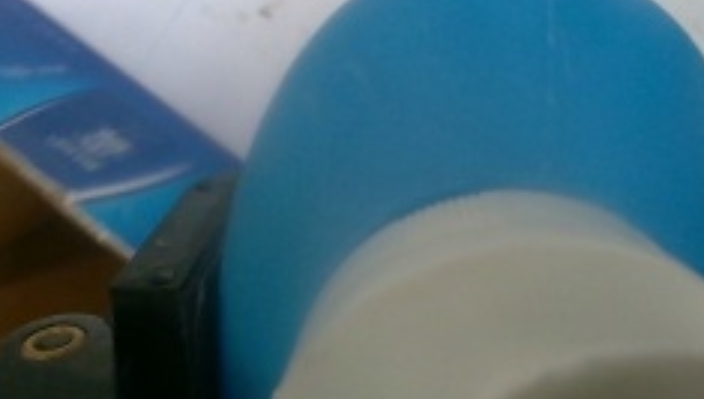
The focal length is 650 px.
The z-distance from the camera to the bottle near (486, 139) is 81 mm.
The distance from the camera to pixel (88, 241) minus the distance to the white cap near (552, 382) comes out to 342 mm.
The range from the camera to pixel (543, 187) is 79 mm.
From where the picture was taken, pixel (612, 130) is about 82 mm away.
The segment joining the bottle near (486, 139) and the white cap near (552, 382) has a length of 35 mm.
Out of pixel (97, 49) and pixel (387, 154), the one further from the camera is pixel (97, 49).
Pixel (405, 184) lies at roughly 81 mm from the camera.
distance from pixel (597, 304) to pixel (543, 187) is roughly 23 mm
